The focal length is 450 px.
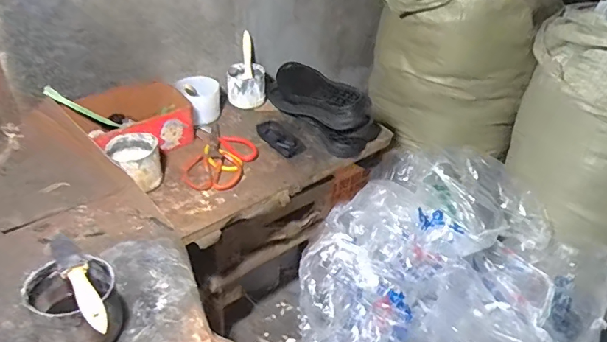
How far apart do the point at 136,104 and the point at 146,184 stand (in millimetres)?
243

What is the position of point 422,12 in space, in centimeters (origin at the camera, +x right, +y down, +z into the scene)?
(25.8, -34.4, 97.8)

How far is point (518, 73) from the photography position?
3.539 ft

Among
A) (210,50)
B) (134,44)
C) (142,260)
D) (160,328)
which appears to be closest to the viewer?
(160,328)

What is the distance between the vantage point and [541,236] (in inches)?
42.11

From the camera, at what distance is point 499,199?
3.766 ft

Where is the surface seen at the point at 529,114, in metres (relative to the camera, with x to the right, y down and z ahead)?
(0.557, -0.139, 1.104)

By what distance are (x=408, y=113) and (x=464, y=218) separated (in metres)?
0.355

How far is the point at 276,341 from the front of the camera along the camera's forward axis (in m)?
1.181

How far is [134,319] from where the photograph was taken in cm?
58.6

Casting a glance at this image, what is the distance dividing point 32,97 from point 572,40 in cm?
104.5

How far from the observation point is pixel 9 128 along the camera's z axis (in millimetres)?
809

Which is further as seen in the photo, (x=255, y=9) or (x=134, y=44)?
(x=255, y=9)

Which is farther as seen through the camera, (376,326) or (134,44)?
(376,326)

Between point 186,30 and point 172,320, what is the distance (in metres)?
0.603

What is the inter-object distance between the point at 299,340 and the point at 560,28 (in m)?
0.879

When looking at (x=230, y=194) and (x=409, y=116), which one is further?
(x=409, y=116)

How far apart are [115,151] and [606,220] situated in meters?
1.019

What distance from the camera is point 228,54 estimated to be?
1046 mm

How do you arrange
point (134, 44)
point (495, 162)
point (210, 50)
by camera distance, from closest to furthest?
point (134, 44) < point (210, 50) < point (495, 162)

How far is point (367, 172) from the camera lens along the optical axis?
125.9 cm

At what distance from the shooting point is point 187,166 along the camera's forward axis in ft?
2.901

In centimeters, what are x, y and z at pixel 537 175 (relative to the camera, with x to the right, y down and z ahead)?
(57.9, 1.2, 110.8)
